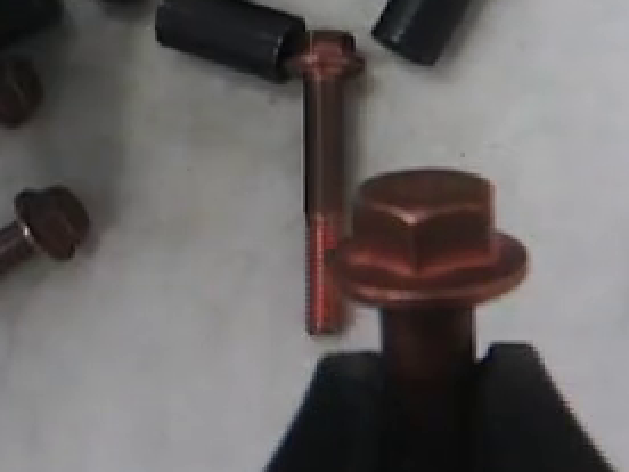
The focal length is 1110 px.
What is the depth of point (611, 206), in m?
0.262
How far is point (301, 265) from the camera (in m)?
0.270
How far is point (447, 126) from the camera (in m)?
0.272
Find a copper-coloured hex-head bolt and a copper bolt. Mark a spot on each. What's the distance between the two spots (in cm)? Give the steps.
Copper-coloured hex-head bolt: pixel (331, 60), depth ≈ 26.6 cm
Copper bolt: pixel (3, 92), depth ≈ 27.7 cm
Gap in the image plane ≈ 8.2 cm
Depth gap = 27.7 − 26.6 = 1.1 cm
Straight-line distance = √(gap in the image plane² + depth gap²) = √(8.2² + 1.1²) = 8.3 cm
